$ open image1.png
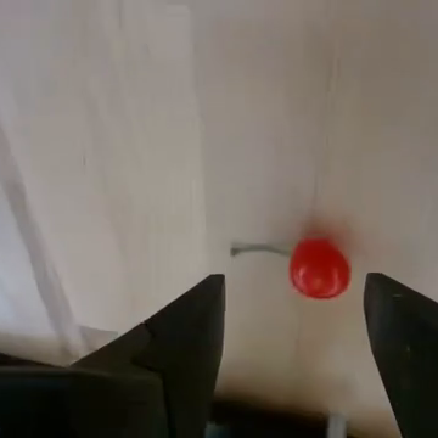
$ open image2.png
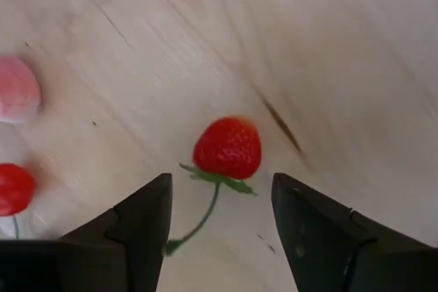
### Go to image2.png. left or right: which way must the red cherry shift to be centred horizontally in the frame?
Right.

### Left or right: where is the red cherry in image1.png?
Right.

